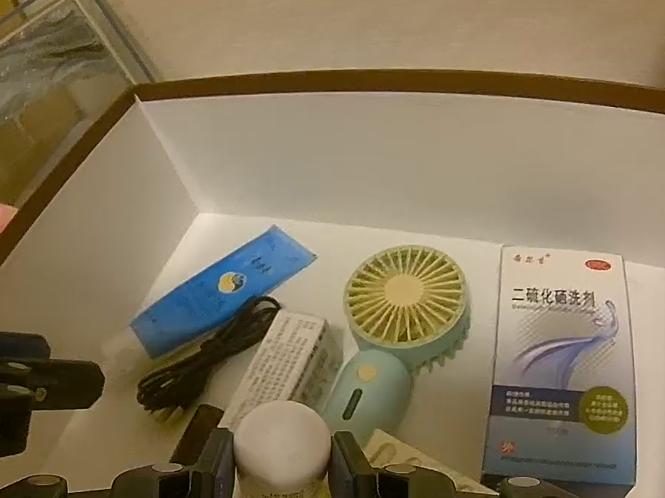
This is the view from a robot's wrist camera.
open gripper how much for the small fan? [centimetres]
6.0 cm
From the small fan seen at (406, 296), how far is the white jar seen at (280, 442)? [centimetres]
15.5 cm
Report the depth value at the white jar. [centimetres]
13.4 cm
